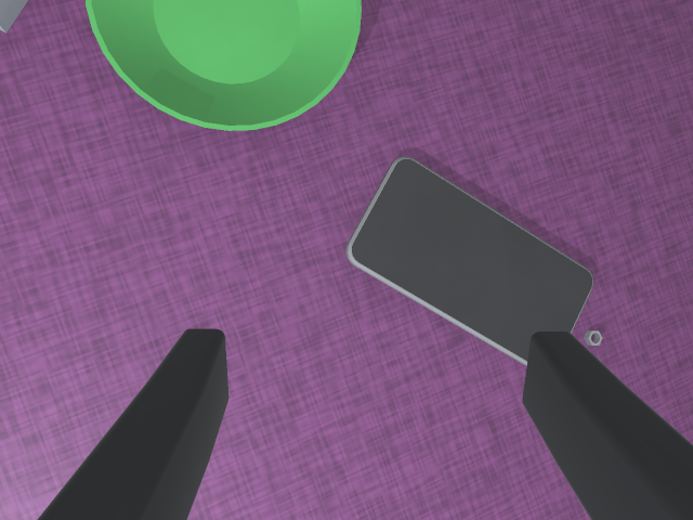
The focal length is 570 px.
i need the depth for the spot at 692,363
41.1 cm
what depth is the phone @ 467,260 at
36.5 cm
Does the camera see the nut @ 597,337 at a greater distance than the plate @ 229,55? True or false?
True
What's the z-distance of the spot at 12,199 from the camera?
31.0 cm
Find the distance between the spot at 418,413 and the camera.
36.1 cm
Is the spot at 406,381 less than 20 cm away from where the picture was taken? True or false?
False
